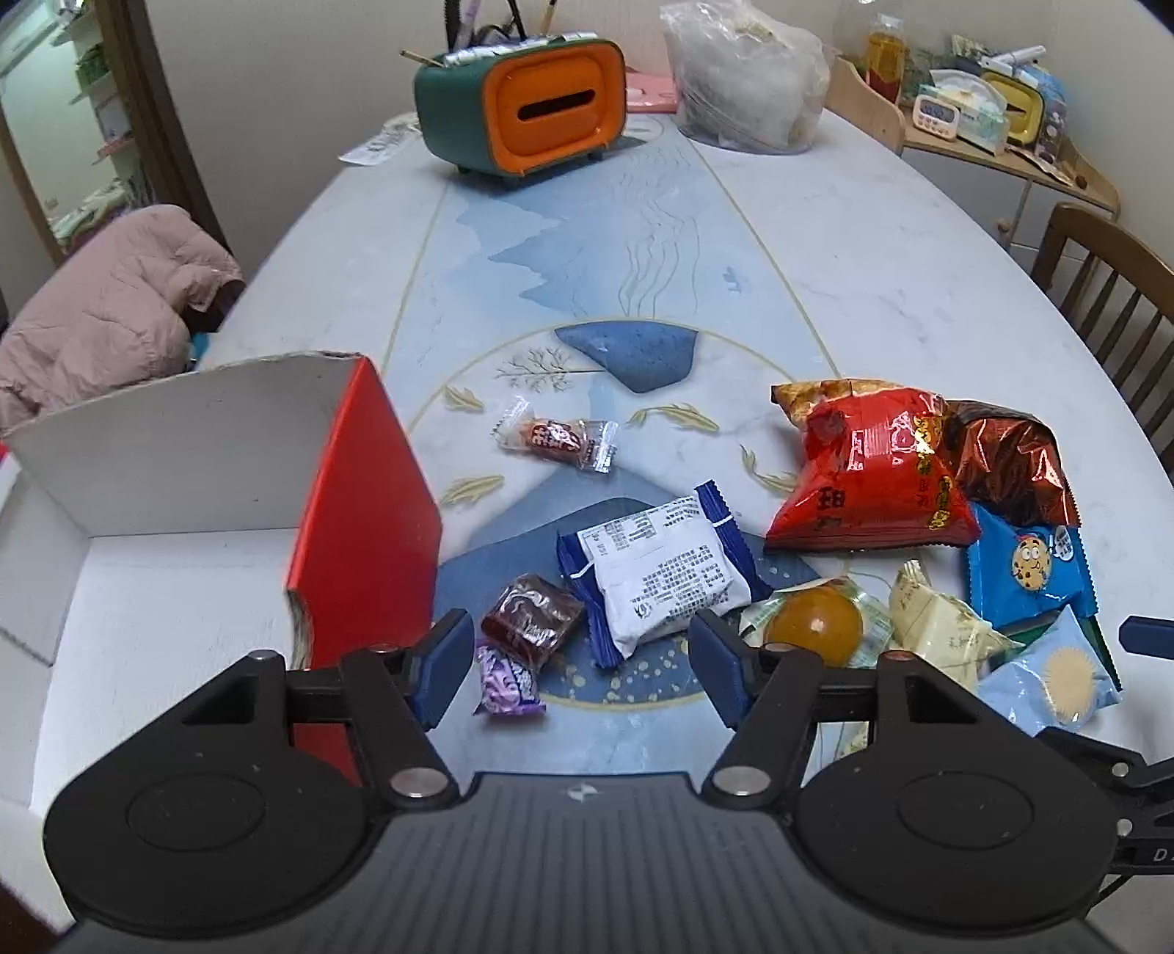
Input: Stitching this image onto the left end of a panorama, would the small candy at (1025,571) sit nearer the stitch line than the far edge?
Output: yes
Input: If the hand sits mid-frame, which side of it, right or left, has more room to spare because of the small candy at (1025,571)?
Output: left
